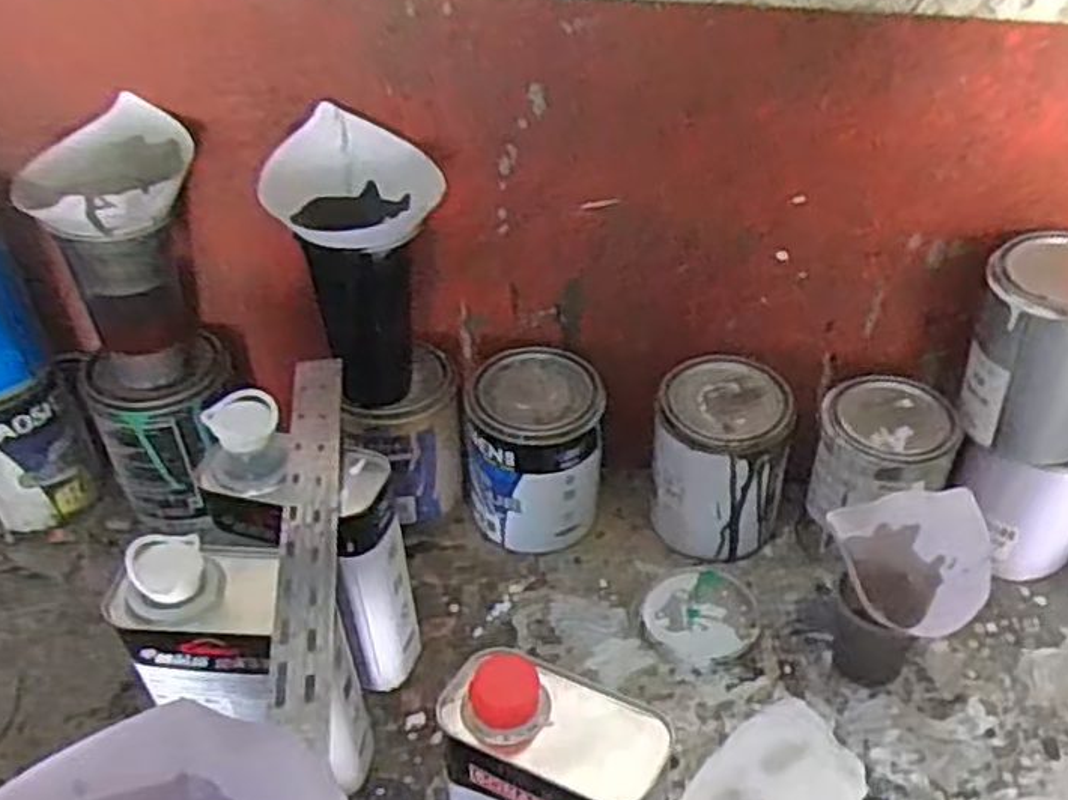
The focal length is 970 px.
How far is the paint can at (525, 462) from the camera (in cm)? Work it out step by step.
Endpoints: (534, 345), (534, 555)
Real size ≈ 17.0 cm
Size in the image = 555 - 345 = 210 px
Depth = focal length · real size / size in the image = 970 · 17.0 / 210 = 78.5 cm
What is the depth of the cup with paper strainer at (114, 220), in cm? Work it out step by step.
Endpoints: (124, 91), (124, 383)
Real size ≈ 20.5 cm
Size in the image = 383 - 91 = 292 px
Depth = focal length · real size / size in the image = 970 · 20.5 / 292 = 68.1 cm
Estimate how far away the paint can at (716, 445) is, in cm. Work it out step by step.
Endpoints: (723, 355), (723, 562)
Real size ≈ 16.8 cm
Size in the image = 562 - 355 = 207 px
Depth = focal length · real size / size in the image = 970 · 16.8 / 207 = 78.7 cm
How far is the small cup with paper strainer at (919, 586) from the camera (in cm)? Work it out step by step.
Endpoints: (888, 494), (888, 683)
Real size ≈ 13.9 cm
Size in the image = 683 - 494 = 189 px
Depth = focal length · real size / size in the image = 970 · 13.9 / 189 = 71.3 cm
